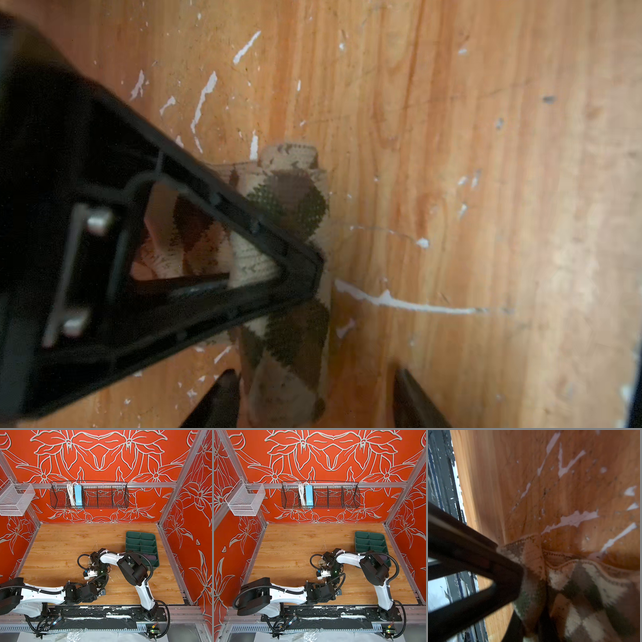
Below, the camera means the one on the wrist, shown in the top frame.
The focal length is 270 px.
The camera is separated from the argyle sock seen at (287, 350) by 94 millimetres.
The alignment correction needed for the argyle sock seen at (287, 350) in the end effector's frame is 7 millimetres left and 10 millimetres up.
